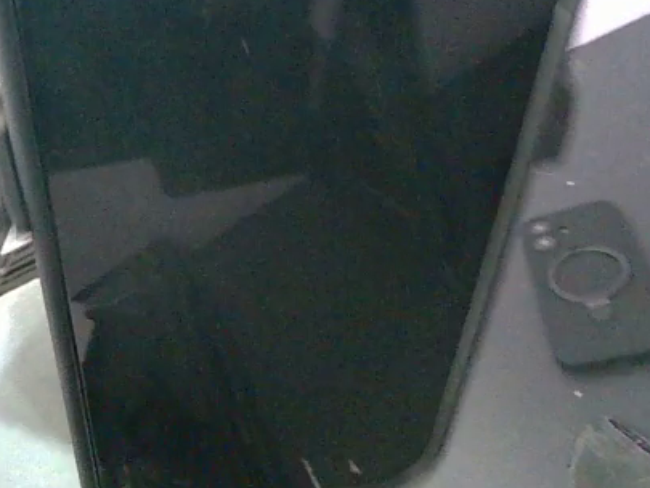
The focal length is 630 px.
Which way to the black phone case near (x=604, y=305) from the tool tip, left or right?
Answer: right
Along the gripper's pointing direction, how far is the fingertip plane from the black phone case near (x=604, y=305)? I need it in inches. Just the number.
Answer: 11.8
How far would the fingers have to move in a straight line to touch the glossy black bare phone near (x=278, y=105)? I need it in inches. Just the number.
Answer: 2.0
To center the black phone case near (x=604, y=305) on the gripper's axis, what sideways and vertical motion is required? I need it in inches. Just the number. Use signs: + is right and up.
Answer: (9.0, -6.3)
